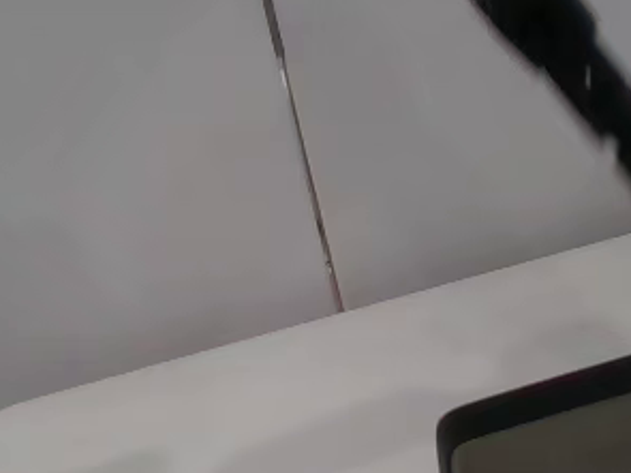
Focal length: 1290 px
Tell me how far it is between the spot at pixel (18, 140) and the spot at pixel (152, 412). Use centimetres.
19.4

How far from the camera would you say the spot at pixel (362, 390) is (centimetres)?
72.8

Looking at this photo, what's the depth of the spot at pixel (152, 412) (centimetres)?
76.6

